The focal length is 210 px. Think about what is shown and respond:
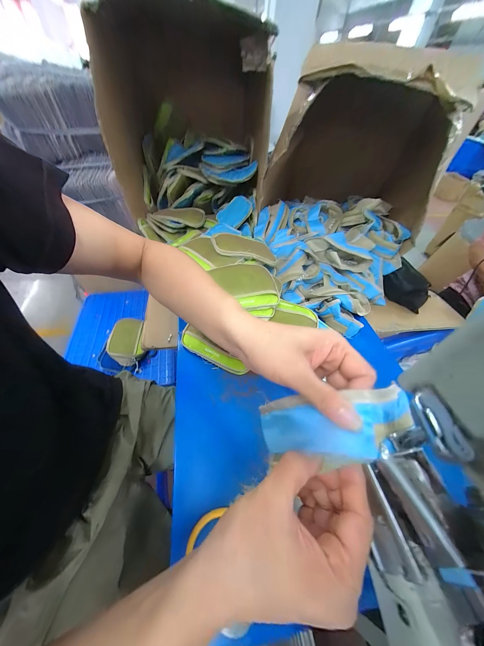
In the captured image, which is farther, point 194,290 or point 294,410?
point 194,290

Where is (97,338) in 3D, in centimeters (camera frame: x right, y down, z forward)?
(-63.3, 6.7, 93.0)

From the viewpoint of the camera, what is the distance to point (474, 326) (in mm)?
94

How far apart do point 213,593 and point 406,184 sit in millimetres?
1430

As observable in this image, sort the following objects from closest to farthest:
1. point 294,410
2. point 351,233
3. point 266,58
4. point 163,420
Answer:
point 294,410 → point 163,420 → point 266,58 → point 351,233

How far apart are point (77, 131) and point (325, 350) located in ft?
4.317

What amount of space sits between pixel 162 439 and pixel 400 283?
86.1cm

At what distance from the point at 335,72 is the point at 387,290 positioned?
60.5cm

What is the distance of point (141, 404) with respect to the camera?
1.494 ft

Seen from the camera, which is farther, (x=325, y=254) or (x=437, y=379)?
(x=325, y=254)

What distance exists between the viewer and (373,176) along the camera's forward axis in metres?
0.983

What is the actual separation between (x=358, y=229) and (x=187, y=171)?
2.248 ft

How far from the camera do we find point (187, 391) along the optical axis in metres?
0.483

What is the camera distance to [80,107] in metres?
0.840

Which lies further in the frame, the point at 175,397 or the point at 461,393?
the point at 175,397

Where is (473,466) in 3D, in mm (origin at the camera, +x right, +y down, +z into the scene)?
(111, 69, 102)

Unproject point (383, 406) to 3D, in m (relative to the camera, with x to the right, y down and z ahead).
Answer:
(0.121, 0.071, 0.182)

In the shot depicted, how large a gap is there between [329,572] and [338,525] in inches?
1.08

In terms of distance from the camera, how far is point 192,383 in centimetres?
48.8

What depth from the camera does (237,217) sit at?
2.620ft

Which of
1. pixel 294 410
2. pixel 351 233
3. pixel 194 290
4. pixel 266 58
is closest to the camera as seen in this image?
pixel 294 410

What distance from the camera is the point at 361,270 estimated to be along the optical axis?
71.1 cm

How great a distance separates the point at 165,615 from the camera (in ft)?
0.440
